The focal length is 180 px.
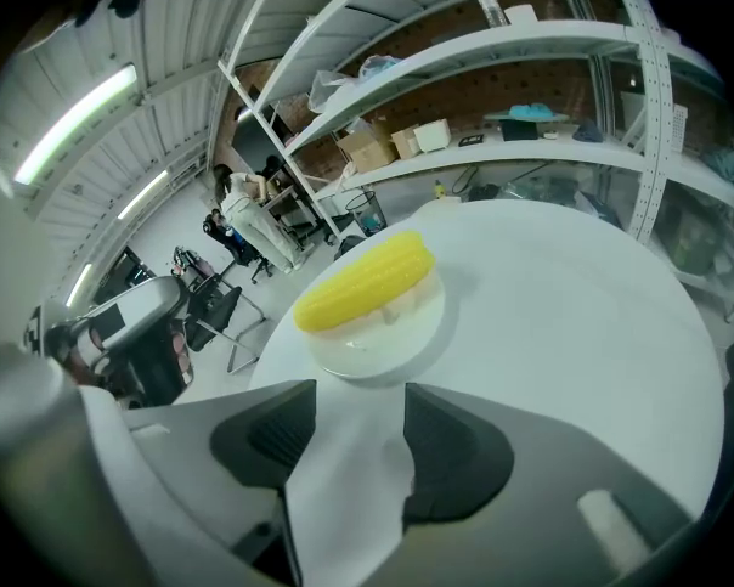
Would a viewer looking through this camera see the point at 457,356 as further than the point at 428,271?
No

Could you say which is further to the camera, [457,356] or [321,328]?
[321,328]

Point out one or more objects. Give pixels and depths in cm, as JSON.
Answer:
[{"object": "corn", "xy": [366, 280], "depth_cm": 15.1}]

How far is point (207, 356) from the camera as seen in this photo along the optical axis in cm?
175.6

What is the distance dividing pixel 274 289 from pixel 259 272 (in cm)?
99.1

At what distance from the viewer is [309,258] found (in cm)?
198.7

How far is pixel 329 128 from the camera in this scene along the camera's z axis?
1.04 meters

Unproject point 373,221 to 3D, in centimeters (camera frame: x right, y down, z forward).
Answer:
(4.8, -49.5, 121.8)

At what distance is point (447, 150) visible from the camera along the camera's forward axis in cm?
66.4

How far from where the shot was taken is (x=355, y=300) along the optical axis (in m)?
0.16

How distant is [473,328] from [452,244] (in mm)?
111

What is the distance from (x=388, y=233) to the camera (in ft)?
0.91

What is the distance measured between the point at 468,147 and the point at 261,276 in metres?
2.73

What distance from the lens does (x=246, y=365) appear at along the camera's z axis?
4.074 feet

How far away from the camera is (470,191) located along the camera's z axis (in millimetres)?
1013

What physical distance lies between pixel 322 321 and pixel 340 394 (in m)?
0.07

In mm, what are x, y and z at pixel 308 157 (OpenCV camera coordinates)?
(-668, -1571, 1772)

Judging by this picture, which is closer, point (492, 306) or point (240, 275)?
point (492, 306)
